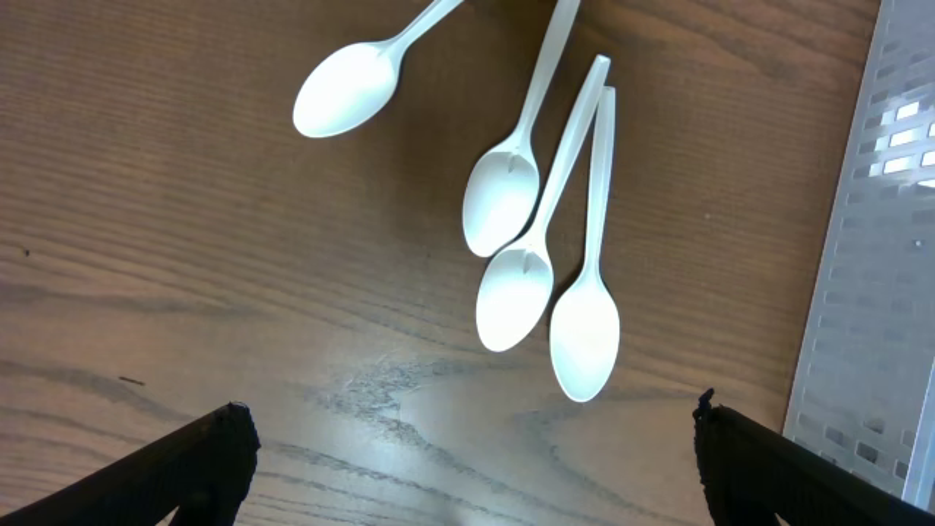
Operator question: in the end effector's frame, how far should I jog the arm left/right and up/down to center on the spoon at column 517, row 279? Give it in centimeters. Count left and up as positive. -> -2.6, -4.8
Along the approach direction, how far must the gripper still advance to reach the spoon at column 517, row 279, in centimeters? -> 15.5
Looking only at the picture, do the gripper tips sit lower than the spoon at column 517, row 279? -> yes
